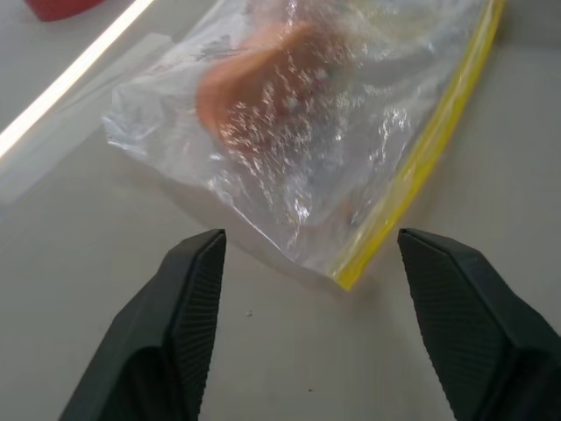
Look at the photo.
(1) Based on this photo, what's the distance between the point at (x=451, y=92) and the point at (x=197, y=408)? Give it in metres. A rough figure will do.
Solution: About 0.15 m.
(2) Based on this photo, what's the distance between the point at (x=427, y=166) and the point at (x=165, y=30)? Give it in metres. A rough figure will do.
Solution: About 0.25 m.
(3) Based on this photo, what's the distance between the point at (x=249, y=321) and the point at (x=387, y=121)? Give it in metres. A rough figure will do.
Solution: About 0.10 m.
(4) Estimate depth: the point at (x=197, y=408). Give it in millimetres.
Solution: About 71 mm.
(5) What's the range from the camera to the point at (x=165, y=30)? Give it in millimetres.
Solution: About 282 mm.
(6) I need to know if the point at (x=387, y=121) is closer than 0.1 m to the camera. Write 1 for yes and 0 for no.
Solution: 0
